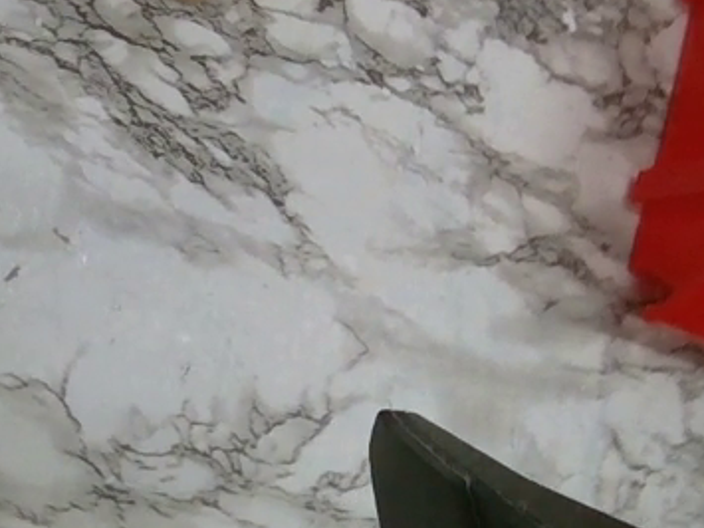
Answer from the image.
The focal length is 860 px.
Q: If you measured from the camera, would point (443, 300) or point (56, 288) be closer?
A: point (56, 288)
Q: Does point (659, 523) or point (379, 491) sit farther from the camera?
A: point (659, 523)
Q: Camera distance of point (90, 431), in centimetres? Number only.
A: 26.0
